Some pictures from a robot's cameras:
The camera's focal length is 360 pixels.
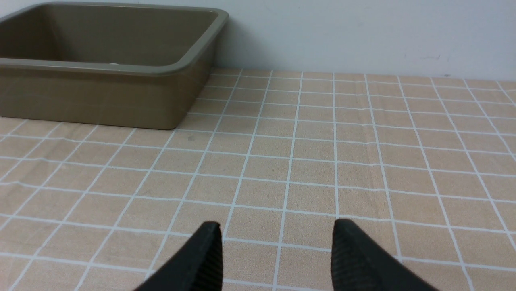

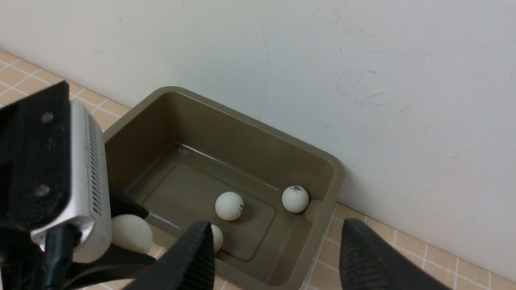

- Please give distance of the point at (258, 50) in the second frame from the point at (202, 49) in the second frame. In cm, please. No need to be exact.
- 8 centimeters.
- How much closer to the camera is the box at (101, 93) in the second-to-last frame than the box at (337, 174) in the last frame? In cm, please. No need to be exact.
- 10 centimeters.
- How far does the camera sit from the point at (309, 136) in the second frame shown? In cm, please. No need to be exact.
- 52 centimeters.
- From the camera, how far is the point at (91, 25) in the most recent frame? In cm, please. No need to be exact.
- 55 centimeters.
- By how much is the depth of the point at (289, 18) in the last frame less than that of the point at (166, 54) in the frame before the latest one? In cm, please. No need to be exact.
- 15 centimeters.
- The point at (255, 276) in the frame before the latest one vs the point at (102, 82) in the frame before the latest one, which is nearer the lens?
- The point at (255, 276) in the frame before the latest one.
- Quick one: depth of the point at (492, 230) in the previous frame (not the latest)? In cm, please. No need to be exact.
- 32 centimeters.
